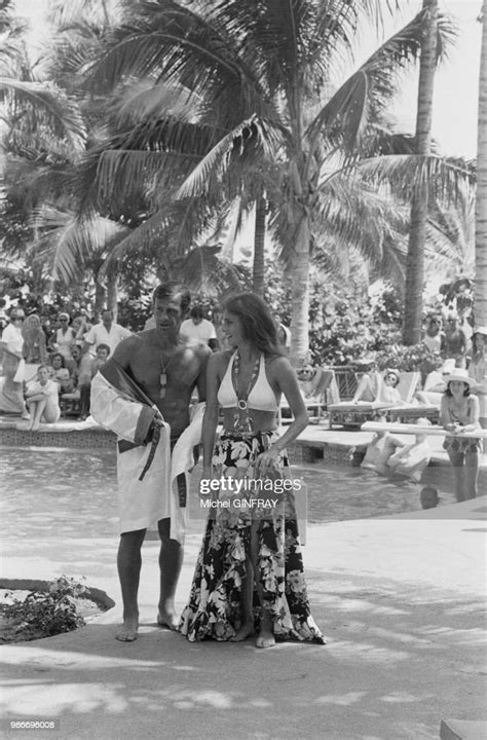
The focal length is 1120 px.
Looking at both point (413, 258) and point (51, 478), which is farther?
point (413, 258)

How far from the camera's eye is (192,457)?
16.7 feet

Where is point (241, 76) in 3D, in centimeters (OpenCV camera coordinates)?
(-2, -454, 1734)

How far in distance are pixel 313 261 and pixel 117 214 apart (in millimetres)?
5193

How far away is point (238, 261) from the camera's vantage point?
30.2 metres

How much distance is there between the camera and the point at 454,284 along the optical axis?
21.5 metres

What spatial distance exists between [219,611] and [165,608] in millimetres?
345

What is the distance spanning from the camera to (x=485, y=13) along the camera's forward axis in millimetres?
12078

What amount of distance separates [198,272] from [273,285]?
2428 mm

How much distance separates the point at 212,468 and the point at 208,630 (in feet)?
2.32

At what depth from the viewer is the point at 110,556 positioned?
7027mm

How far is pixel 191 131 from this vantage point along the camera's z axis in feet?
60.7

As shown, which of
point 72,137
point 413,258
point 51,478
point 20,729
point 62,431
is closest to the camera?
point 20,729

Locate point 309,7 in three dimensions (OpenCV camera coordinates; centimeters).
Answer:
(100, -547, 1691)

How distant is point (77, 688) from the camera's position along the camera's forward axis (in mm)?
4129

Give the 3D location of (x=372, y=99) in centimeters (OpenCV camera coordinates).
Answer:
(198, -415, 1719)

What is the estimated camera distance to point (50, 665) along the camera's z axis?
175 inches

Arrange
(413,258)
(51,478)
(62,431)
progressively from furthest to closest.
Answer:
(413,258), (62,431), (51,478)

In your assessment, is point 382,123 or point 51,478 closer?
point 51,478

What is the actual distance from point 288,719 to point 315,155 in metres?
14.8

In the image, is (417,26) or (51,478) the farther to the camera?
(417,26)

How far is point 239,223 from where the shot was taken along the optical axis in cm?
2492

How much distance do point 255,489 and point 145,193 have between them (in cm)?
2179
